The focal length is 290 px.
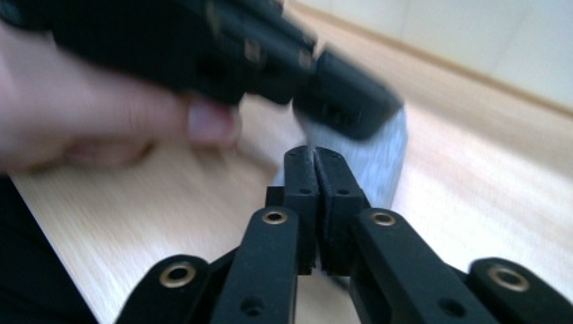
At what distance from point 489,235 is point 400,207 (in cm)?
3.7

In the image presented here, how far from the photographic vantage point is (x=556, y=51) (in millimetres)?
138

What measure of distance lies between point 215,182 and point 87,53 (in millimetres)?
83

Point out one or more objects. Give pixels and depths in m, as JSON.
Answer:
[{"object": "cloth", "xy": [384, 162], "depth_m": 0.102}]

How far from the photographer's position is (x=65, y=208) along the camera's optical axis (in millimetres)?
146

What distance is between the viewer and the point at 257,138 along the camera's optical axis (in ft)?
0.534

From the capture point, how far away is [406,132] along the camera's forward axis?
0.384 ft

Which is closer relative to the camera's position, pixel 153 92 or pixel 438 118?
pixel 153 92

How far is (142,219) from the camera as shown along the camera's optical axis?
14.0 centimetres

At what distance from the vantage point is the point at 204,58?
0.085 m

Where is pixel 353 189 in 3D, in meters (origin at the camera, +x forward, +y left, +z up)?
(0.075, -0.017, -0.007)

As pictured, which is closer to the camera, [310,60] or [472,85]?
[310,60]

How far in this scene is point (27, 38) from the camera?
0.078 meters

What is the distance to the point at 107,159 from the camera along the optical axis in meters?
0.148

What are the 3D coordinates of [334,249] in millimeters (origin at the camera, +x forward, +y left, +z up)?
(76, -13, -23)

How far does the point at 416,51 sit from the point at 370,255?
0.170 meters

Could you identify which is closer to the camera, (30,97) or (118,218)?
(30,97)

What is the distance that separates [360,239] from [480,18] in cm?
14.9
